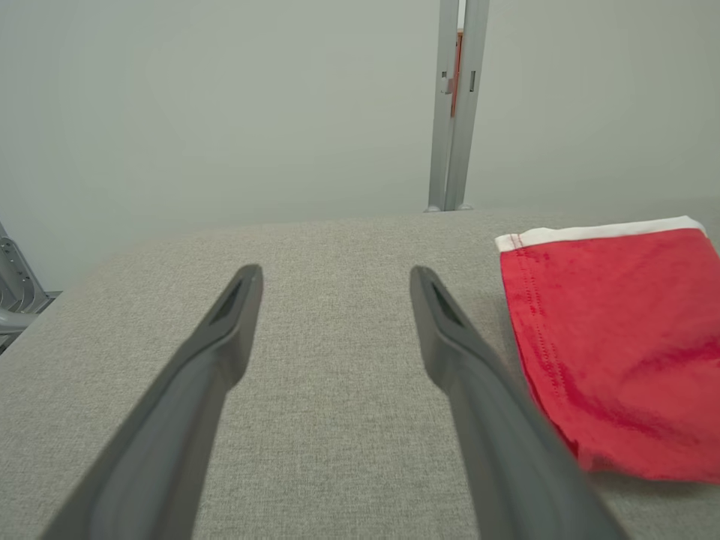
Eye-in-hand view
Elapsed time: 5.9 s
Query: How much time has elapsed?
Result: 5.9 s
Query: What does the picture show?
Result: Two grey gripper fingers reach over a grey fabric-like surface, with a folded red cloth with a white edge on the right and a pale wall behind.
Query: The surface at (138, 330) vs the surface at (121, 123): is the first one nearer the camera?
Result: Yep
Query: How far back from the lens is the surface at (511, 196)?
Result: 79.8 cm
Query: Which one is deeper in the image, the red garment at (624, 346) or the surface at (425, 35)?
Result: The surface at (425, 35)
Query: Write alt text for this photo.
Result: A folded red cloth with a white edge lies on a grey surface beside two gripper fingers.
